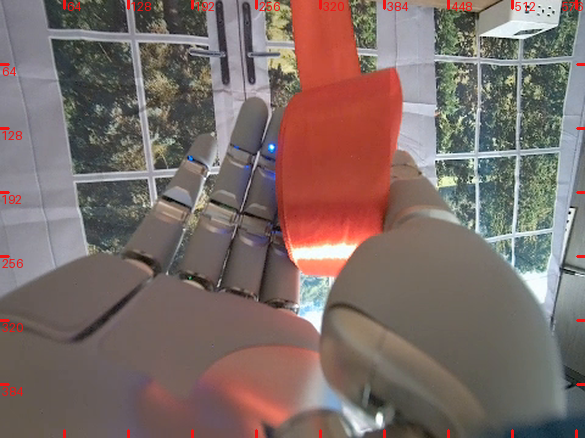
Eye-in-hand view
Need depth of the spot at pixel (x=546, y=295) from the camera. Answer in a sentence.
The distance between the lens and the spot at pixel (x=546, y=295) is 81.2 centimeters.
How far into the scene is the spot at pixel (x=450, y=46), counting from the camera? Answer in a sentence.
The z-distance from the camera to the spot at pixel (x=450, y=46) is 63.5 centimeters.
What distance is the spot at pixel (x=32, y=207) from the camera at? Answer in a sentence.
The photo places the spot at pixel (x=32, y=207) at a depth of 40.9 centimeters.
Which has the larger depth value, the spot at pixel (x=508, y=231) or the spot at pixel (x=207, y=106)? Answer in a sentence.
Between the spot at pixel (x=508, y=231) and the spot at pixel (x=207, y=106), the object deeper in the scene is the spot at pixel (x=508, y=231).
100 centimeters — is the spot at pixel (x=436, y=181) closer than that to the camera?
Yes
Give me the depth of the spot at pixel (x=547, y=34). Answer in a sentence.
The spot at pixel (x=547, y=34) lies at roughly 70.3 centimeters from the camera.
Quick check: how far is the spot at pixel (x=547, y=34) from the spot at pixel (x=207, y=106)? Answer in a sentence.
The vector from the spot at pixel (x=547, y=34) to the spot at pixel (x=207, y=106) has a length of 82.8 centimeters.
